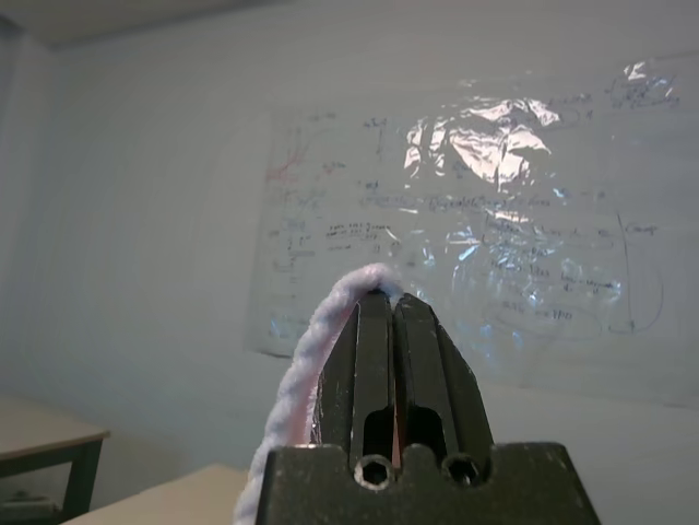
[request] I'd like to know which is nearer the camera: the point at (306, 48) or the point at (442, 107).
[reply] In this photo, of the point at (306, 48) and the point at (442, 107), the one closer to the camera is the point at (442, 107).
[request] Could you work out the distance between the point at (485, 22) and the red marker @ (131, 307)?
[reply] I can't tell, because I don't see any red marker.
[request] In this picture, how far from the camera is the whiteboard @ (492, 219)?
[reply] The whiteboard @ (492, 219) sits 113.6 cm from the camera.
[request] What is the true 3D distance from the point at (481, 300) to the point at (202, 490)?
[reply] The vector from the point at (481, 300) to the point at (202, 490) has a length of 78.8 cm.
